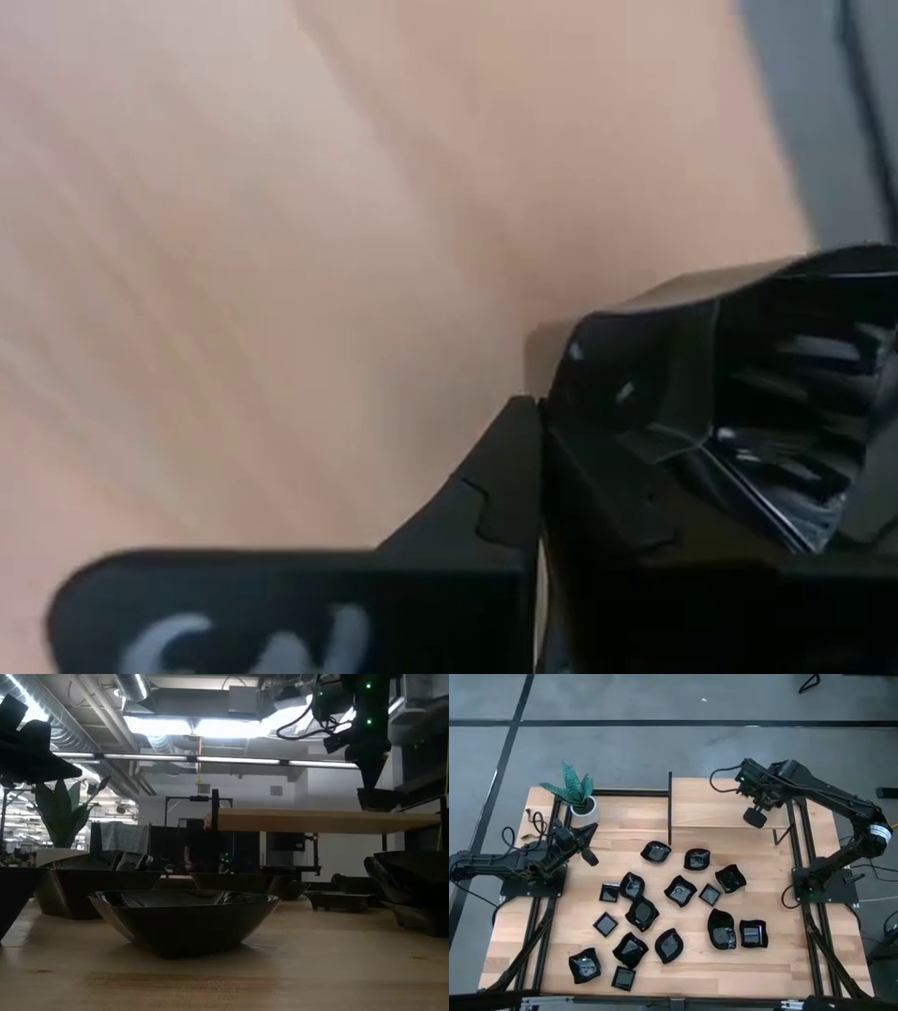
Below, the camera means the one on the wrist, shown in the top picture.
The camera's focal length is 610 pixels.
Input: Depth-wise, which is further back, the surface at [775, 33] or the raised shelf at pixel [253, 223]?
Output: The surface at [775, 33]
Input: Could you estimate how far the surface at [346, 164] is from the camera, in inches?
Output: Approximately 5.4 inches
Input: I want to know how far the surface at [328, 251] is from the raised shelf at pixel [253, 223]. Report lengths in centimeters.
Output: Approximately 1.7 centimeters
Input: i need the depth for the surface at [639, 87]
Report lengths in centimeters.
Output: Approximately 15.9 centimeters
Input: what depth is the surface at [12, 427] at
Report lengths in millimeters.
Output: Approximately 260 millimeters
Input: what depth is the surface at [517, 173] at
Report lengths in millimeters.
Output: Approximately 153 millimeters
